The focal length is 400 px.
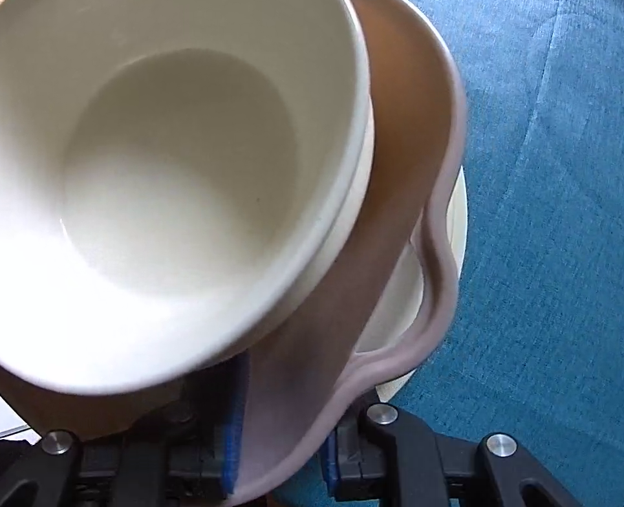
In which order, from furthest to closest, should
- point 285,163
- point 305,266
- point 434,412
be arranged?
point 434,412 → point 285,163 → point 305,266

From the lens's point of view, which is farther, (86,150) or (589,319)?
(589,319)

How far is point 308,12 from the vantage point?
0.09 m

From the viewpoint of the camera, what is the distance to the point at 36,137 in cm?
10.4

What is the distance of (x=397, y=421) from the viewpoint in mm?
80

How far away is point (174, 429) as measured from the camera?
0.07 meters

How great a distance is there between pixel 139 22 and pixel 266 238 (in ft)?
0.27

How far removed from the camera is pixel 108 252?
11.0cm

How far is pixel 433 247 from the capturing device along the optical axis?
0.08 m

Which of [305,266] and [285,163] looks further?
[285,163]

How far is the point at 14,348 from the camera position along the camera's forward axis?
67 millimetres

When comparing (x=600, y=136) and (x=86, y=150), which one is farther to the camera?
(x=600, y=136)

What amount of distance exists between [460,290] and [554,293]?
0.155ft

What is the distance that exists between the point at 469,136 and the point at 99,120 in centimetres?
15.2

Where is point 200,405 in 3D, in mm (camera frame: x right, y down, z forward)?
(-24, 34, 81)

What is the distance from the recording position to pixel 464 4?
6.85 inches

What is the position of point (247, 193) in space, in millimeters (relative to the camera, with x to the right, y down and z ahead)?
(-18, -17, 109)

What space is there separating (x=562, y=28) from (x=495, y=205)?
0.13 metres

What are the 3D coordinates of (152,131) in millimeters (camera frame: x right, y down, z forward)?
(-50, -39, 115)

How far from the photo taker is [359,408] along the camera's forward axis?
0.276 feet

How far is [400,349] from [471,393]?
96 millimetres

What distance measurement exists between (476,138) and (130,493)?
179mm

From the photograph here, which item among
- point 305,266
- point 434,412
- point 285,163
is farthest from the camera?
point 434,412
